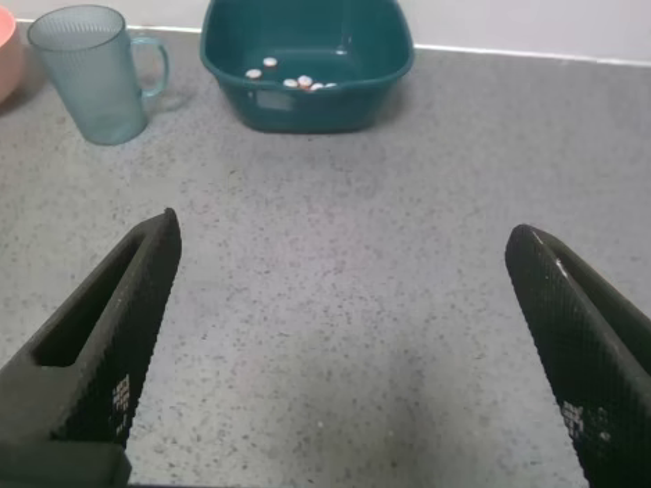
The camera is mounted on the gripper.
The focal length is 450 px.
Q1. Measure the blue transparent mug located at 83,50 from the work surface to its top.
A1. It's 4.3in tall.

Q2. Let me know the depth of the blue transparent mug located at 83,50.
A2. The depth is 14.9in.

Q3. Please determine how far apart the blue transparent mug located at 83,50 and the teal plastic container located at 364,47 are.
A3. I get 12.2in.

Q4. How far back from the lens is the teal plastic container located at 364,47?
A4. 21.0in from the camera.

